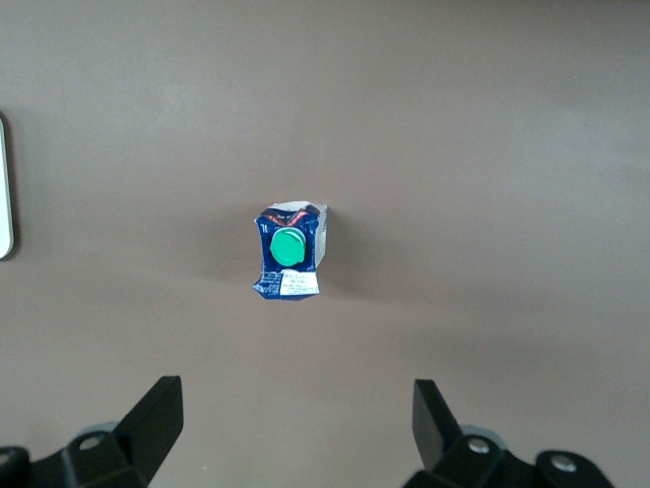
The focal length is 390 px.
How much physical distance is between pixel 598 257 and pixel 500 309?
5.91 inches

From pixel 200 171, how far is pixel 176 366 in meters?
0.291

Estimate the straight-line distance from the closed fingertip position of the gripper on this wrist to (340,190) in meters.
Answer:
0.394

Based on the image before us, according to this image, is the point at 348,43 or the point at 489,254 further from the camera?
the point at 489,254

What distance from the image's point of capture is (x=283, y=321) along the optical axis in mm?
568

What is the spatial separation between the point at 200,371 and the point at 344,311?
23.5cm

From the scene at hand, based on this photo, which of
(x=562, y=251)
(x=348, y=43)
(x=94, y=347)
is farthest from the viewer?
(x=94, y=347)

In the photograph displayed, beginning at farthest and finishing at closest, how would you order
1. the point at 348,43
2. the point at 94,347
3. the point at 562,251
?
1. the point at 94,347
2. the point at 562,251
3. the point at 348,43

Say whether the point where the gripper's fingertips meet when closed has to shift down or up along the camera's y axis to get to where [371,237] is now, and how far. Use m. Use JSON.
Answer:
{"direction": "up", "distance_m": 0.071}

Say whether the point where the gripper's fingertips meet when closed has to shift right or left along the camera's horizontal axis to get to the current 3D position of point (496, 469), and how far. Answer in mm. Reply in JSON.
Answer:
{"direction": "right", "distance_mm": 53}

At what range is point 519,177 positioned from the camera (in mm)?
523

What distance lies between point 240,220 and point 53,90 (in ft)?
0.993

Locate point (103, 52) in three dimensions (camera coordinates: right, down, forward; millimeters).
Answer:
(-296, -255, 513)

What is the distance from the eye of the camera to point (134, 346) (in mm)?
582

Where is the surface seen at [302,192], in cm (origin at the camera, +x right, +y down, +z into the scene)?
(-3.5, -7.2, 53.6)

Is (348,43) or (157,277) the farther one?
(157,277)

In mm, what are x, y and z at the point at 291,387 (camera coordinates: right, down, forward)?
(-53, 212, 585)

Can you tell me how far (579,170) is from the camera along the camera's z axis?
518 millimetres

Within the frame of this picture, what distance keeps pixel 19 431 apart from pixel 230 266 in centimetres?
43.5

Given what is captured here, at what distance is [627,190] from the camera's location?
1.707ft

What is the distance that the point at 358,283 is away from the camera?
554 millimetres

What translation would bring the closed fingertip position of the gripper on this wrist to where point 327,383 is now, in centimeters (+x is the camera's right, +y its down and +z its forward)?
(1.0, 14.5, 41.8)

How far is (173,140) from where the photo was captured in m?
0.529

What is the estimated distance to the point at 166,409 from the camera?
0.135 m

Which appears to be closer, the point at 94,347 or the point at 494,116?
the point at 494,116

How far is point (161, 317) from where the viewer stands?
22.55 inches

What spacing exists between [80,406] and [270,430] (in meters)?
0.296
